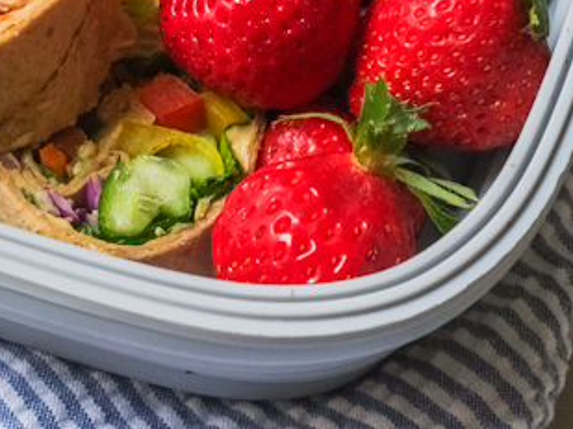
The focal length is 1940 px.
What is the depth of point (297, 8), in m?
0.327
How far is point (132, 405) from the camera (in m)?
0.346
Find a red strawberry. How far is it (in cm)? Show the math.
Position in the image: (334, 207)
Endpoints: (214, 264), (421, 166)
Size in pixels = √((421 − 214)² + (264 − 166)²) = 229 px
Real size ≈ 3.7 cm
Depth = focal length × real size ÷ size in pixels = 1940 × 3.7 ÷ 229 = 31.3 cm
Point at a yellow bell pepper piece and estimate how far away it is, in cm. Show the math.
Position in the image: (162, 140)
Endpoints: (117, 130), (221, 156)
Size in pixels = √((221 − 117)² + (156 − 130)²) = 107 px
Real size ≈ 1.9 cm
Depth = focal length × real size ÷ size in pixels = 1940 × 1.9 ÷ 107 = 34.4 cm
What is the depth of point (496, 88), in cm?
32.5
